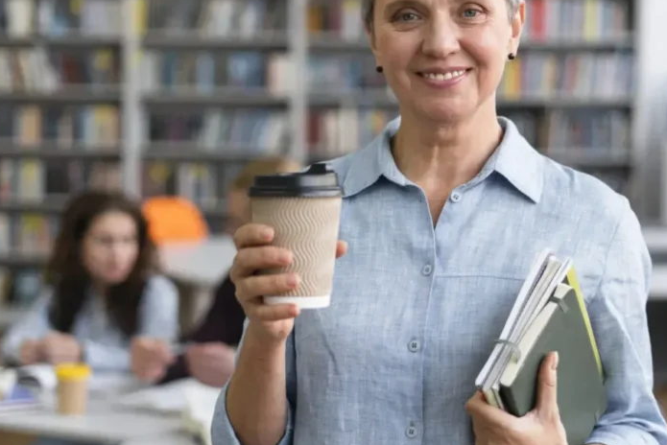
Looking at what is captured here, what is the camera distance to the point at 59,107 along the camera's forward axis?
7.58 meters

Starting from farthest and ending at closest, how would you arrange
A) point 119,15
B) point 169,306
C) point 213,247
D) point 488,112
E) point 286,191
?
point 119,15 > point 213,247 > point 169,306 > point 488,112 > point 286,191

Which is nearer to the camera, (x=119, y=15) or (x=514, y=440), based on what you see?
(x=514, y=440)

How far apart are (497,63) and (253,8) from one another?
6.11 metres

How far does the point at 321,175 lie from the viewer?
1.11 meters

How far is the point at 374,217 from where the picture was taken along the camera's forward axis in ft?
4.30

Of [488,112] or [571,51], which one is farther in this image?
[571,51]

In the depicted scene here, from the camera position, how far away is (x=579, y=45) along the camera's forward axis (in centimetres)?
715

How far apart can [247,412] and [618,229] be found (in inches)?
18.7

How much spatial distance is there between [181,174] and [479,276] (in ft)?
20.3

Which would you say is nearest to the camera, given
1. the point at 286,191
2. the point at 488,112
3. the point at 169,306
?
the point at 286,191

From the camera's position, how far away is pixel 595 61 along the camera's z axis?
7.00 meters

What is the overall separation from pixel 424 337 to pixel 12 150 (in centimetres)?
662

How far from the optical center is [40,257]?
7.48 m

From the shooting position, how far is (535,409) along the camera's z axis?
1.19 metres

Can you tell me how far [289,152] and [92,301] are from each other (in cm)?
396

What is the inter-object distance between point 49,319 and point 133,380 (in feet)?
1.69

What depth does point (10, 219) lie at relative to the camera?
7542 mm

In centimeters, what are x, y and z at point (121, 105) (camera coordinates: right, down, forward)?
(-139, -77, 734)

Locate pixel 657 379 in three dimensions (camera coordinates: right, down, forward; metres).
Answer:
(1.27, 0.62, 4.37)

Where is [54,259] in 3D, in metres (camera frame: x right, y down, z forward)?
(-0.84, 0.11, 3.36)

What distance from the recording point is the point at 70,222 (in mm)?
3351

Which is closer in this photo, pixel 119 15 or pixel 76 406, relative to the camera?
pixel 76 406
